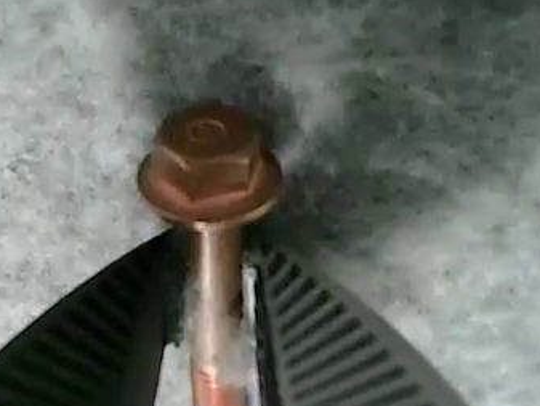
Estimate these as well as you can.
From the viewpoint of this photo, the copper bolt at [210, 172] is ten centimetres away.
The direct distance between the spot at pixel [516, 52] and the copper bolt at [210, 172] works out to four centimetres.
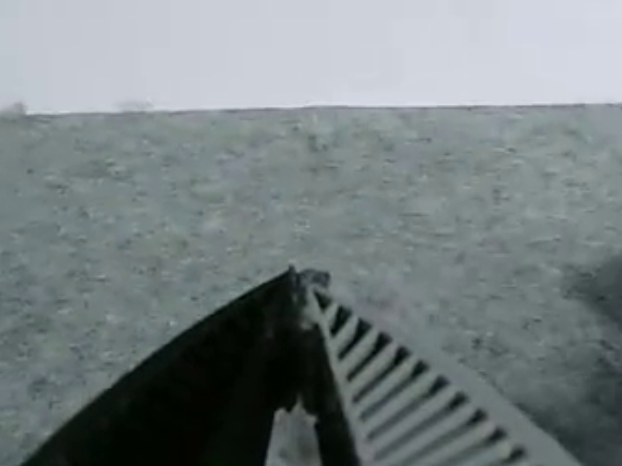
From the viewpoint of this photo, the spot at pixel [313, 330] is twelve centimetres away.
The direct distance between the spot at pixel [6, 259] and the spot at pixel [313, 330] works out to twenty-five centimetres.
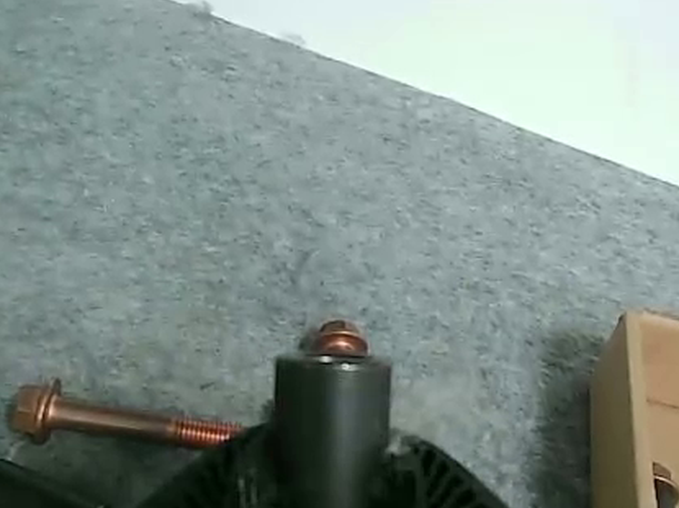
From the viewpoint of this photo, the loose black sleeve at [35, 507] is nineteen centimetres away.
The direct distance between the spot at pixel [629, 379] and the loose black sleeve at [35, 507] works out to eighteen centimetres.
